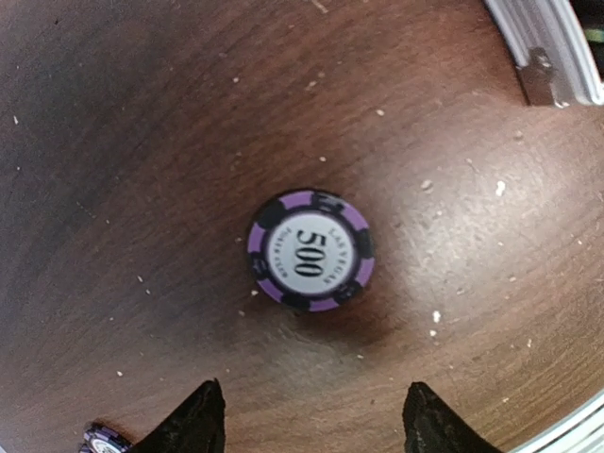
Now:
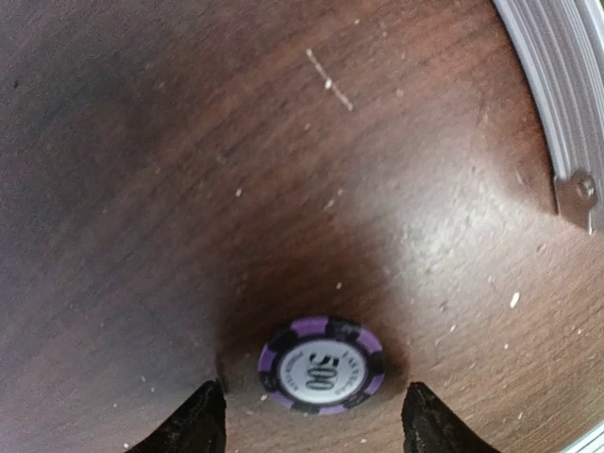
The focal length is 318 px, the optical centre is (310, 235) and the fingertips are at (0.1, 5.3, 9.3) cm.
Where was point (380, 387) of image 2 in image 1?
[372, 279]
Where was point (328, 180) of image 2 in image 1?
[310, 65]
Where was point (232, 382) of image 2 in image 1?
[224, 274]
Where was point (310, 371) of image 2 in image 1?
[298, 252]
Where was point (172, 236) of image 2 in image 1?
[178, 122]
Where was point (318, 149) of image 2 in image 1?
[300, 42]
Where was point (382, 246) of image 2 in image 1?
[361, 121]
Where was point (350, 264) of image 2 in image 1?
[332, 138]
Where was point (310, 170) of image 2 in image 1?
[294, 58]
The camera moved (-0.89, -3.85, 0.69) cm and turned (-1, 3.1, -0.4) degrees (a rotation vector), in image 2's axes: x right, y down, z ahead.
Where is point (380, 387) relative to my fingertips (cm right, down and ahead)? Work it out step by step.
Same point in image 1: (372, 279)
Lens distortion: too large to triangulate
Estimated depth ≈ 9.8 cm
Right of the camera ≈ 2.4 cm
Down from the camera ≈ 5.2 cm
From the fingertips = (right, down, depth) - fingertips = (2.4, 5.2, 9.8) - (0.1, 5.3, 9.3) = (2.3, -0.1, 0.5) cm
Between the fingers? maybe
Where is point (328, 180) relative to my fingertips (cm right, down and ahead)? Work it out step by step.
Same point in image 1: (310, 65)
Lens distortion: too large to triangulate
Estimated depth ≈ 7.8 cm
Right of the camera = (x - centre x) * depth / focal length = (328 - 310) * 7.8 / 318 = 0.4 cm
Down from the camera = (y - centre y) * depth / focal length = (180 - 235) * 7.8 / 318 = -1.3 cm
From the fingertips = (right, down, depth) - fingertips = (0.4, -1.3, 7.8) - (0.1, 5.3, 9.3) = (0.3, -6.6, -1.5) cm
Between the fingers? no
